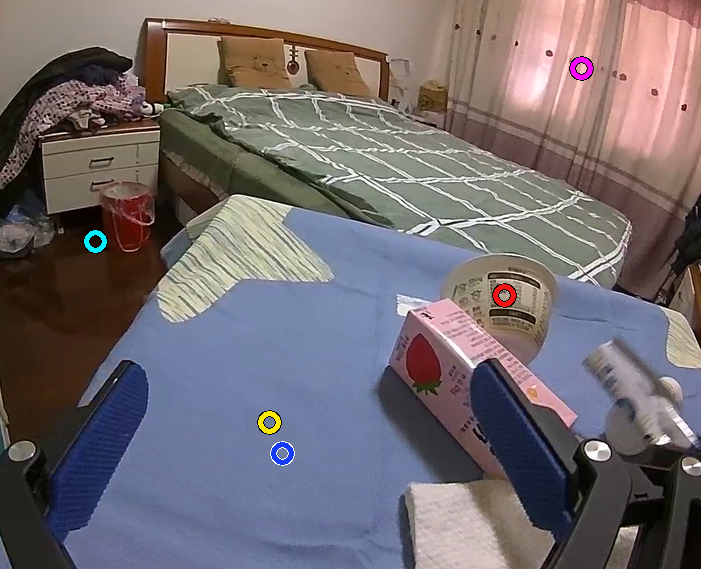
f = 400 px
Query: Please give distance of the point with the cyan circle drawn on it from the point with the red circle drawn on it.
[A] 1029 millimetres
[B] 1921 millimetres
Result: [B] 1921 millimetres
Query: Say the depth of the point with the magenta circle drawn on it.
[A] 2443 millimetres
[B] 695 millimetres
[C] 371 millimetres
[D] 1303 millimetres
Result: [A] 2443 millimetres
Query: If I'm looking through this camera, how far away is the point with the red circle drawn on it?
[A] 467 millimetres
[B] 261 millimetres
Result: [B] 261 millimetres
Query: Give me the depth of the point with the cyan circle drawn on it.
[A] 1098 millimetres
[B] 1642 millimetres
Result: [B] 1642 millimetres
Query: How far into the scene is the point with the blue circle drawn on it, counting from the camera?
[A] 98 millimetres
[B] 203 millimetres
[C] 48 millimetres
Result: [B] 203 millimetres
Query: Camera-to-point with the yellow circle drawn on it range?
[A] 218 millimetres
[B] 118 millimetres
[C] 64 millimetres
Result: [A] 218 millimetres
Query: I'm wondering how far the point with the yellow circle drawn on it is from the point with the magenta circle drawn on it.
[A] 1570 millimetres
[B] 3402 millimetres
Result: [B] 3402 millimetres
